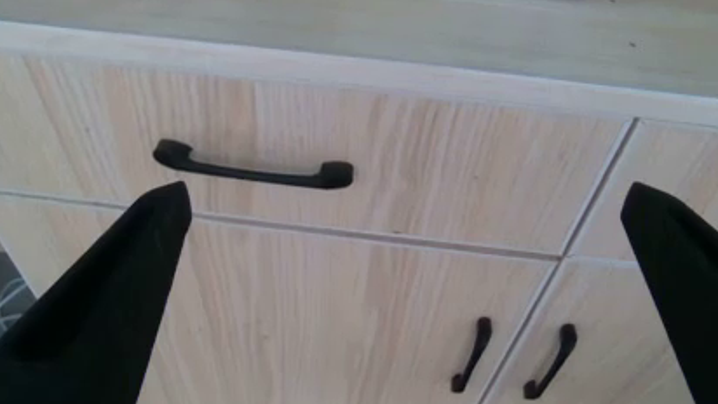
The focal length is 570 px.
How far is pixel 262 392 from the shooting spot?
646 millimetres

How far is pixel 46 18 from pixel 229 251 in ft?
0.66

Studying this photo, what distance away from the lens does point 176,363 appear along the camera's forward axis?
61.7cm

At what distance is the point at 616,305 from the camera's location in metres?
0.46

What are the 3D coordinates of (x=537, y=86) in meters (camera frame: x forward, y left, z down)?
(0.319, -0.097, -0.062)

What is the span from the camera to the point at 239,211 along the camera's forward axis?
0.42 metres

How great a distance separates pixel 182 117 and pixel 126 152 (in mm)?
56

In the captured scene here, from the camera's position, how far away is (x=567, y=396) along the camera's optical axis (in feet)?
1.87

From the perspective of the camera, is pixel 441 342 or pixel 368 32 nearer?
pixel 368 32

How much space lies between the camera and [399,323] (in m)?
0.50

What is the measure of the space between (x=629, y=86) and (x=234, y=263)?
0.31m

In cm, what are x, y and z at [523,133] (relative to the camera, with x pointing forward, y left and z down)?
(34.0, -9.6, -3.9)

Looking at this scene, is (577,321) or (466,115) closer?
(466,115)

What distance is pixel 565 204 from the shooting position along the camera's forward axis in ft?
1.24

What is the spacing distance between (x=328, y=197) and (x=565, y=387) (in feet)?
1.07

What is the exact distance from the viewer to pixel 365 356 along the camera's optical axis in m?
0.56

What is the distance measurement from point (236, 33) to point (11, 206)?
246mm

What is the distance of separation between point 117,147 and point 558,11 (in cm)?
29.4

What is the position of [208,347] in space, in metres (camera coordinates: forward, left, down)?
(0.580, 0.148, 0.145)

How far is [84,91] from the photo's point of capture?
0.35 m

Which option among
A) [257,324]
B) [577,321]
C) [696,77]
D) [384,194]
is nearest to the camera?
[696,77]

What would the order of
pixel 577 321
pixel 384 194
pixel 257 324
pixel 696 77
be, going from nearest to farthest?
pixel 696 77 < pixel 384 194 < pixel 577 321 < pixel 257 324

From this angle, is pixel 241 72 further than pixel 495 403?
No
